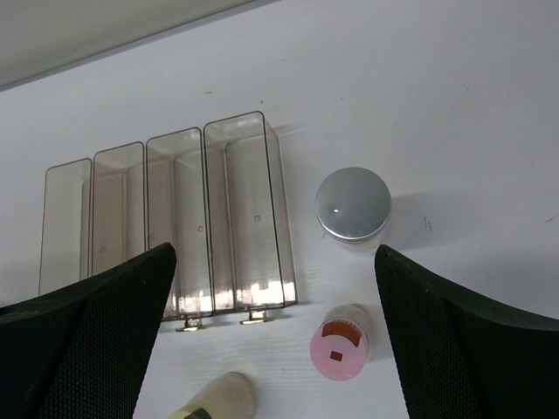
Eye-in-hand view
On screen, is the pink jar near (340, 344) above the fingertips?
No.
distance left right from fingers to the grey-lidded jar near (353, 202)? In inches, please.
The off-center distance of the grey-lidded jar near (353, 202) from the gripper centerline is 2.2 inches right.
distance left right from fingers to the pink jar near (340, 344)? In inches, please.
The off-center distance of the pink jar near (340, 344) from the gripper centerline is 1.9 inches right.
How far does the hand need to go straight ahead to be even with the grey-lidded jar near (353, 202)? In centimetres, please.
Measured along the approach axis, the fingertips are short of the grey-lidded jar near (353, 202) by 8.9 centimetres.
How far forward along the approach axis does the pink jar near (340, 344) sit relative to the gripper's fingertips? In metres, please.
The forward distance from the fingertips along the gripper's axis to the pink jar near (340, 344) is 0.014 metres.
